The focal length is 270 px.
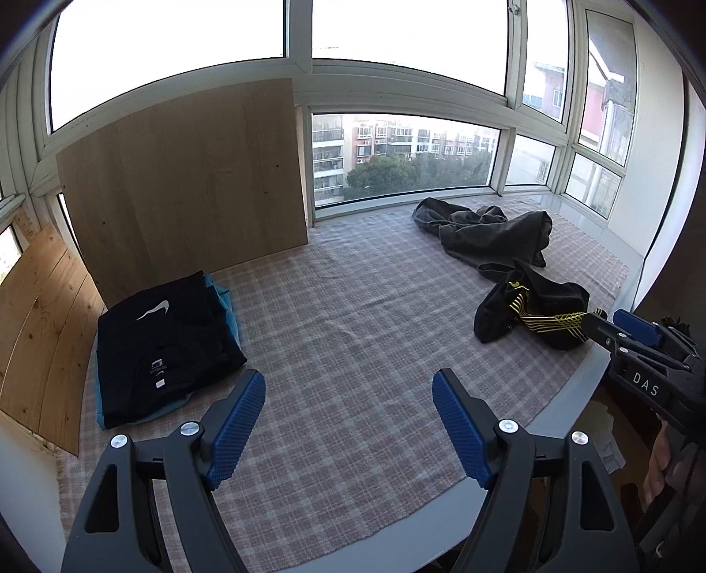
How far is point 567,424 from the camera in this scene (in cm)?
30.9

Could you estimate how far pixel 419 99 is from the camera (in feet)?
1.983

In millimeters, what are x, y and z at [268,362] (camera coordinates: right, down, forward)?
(-131, 100, 413)

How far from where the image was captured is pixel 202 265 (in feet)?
1.854

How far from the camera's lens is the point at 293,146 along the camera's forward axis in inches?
20.61

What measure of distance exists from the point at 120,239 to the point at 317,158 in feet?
1.803

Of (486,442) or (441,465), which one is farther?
(441,465)

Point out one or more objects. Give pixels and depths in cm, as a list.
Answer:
- folded black shirt (162, 338): 38.0 cm
- blue garment (223, 303): 45.8 cm
- grey garment (490, 234): 62.5 cm
- checked cloth (354, 316): 49.2 cm

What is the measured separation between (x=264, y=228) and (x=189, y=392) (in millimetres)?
404

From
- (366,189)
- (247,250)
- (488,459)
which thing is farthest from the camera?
(366,189)

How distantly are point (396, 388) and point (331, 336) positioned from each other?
0.141 m

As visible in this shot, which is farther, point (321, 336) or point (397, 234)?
point (397, 234)

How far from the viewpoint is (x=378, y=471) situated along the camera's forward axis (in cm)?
29.3

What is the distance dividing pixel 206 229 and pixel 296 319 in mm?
296

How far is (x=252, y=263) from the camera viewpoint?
2.006 ft

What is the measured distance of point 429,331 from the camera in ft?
1.533

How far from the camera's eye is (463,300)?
0.527 m

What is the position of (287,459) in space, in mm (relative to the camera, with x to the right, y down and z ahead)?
(-80, 207, 301)
